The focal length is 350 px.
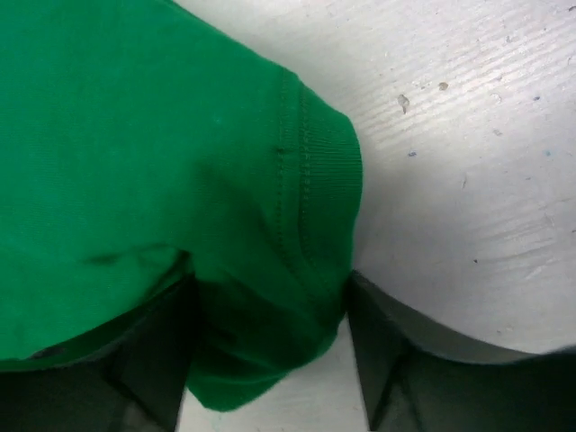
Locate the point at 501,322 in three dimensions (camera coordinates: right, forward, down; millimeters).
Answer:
(82, 136, 41)

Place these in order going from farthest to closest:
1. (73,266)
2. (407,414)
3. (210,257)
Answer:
(73,266) → (210,257) → (407,414)

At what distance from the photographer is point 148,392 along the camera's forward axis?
0.084 m

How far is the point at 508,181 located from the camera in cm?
12.9

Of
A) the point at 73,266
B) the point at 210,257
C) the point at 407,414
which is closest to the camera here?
the point at 407,414

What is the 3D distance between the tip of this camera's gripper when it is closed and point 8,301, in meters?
0.114

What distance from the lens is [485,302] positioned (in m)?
0.137

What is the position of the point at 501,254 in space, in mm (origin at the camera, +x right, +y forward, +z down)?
(79, 133, 13)

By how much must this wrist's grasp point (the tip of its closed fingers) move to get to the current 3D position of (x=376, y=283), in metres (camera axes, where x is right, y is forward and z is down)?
(0.043, 0.001, 0.003)

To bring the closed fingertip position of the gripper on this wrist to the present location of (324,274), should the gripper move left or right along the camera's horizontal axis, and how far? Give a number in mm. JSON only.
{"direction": "right", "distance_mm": 19}

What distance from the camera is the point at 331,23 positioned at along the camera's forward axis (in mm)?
140

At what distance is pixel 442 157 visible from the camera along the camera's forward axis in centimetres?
13.5

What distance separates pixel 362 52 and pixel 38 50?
11.9 cm

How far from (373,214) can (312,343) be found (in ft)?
0.189

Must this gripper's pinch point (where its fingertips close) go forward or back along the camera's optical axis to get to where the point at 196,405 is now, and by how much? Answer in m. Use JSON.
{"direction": "forward", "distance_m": 0.041}

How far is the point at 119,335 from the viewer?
83mm

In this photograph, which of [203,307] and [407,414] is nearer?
[407,414]

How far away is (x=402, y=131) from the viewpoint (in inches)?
5.43

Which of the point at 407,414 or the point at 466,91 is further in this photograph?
the point at 466,91

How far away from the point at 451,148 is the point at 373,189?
1.30 inches

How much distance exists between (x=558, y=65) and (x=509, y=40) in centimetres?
1.8

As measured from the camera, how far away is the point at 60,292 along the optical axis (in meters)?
0.140

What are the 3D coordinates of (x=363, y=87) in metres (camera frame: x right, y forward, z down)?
(0.028, 0.140, -0.053)

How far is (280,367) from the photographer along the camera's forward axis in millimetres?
122

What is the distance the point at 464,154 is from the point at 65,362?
0.448ft

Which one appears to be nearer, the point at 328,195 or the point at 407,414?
the point at 407,414
